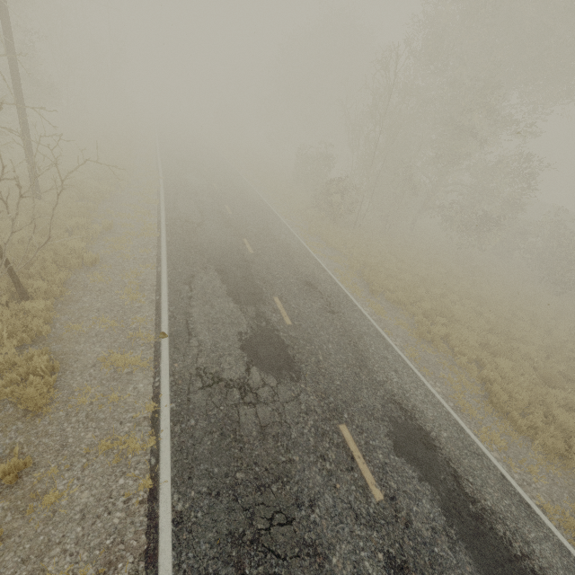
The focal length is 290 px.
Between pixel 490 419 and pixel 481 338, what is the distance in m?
4.54

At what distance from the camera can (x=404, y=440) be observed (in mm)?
6555

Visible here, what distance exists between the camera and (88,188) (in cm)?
1496

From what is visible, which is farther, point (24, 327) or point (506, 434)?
point (506, 434)

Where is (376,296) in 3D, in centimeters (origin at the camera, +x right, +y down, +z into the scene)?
(408, 39, 1311)

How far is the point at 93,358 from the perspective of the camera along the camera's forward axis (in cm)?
654

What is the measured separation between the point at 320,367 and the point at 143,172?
1960cm

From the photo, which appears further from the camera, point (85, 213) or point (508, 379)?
point (85, 213)

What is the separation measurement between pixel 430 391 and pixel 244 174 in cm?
2626

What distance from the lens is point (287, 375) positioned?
727cm

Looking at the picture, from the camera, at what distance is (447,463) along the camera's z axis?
639 cm

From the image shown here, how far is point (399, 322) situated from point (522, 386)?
4.47 metres

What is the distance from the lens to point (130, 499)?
14.9 ft

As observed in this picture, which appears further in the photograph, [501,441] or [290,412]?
[501,441]

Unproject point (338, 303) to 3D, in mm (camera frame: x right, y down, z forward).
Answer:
(1989, 616, 11266)

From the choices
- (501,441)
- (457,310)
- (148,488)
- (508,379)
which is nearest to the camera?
(148,488)

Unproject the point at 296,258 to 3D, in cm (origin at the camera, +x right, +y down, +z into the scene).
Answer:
(41, -141, 1388)

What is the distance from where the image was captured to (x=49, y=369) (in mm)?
5965

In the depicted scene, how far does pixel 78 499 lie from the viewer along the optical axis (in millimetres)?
4398

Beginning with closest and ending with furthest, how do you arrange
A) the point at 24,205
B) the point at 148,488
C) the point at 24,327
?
the point at 148,488 → the point at 24,327 → the point at 24,205
